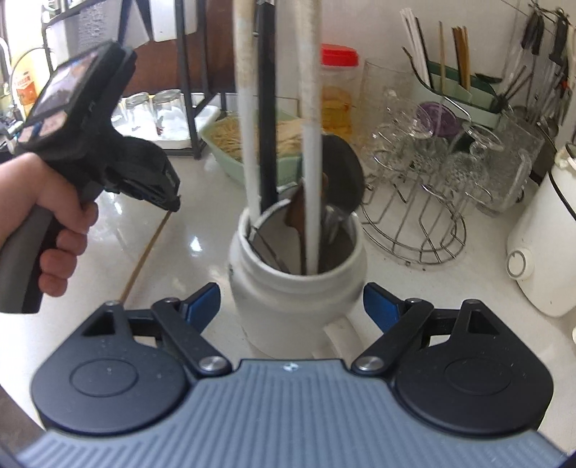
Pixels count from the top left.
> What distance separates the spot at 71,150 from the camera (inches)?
4.2 in
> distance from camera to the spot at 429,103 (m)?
0.270 m
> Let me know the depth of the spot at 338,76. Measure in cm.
34.3 cm
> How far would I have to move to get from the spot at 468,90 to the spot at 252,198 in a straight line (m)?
0.394 m
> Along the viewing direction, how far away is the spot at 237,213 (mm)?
318 mm
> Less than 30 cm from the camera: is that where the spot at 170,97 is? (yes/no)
No
